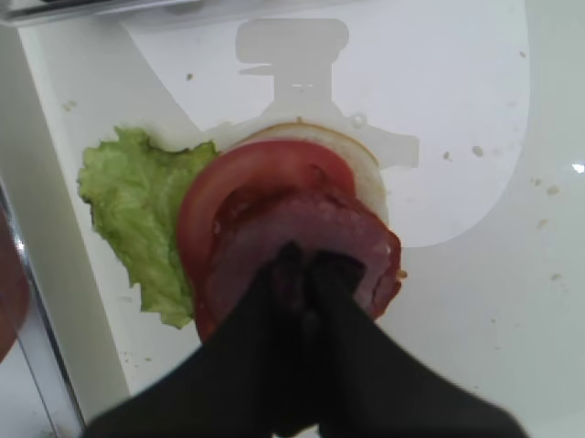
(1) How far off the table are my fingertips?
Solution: ~6.2 centimeters.
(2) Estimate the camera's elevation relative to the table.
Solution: ~16.7 centimeters.
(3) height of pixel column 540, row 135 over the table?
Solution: ~0.0 centimeters.
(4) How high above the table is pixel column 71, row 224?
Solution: ~0.0 centimeters.
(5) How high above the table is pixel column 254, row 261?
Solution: ~4.5 centimeters.
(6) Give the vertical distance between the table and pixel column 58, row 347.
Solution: ~2.2 centimeters.
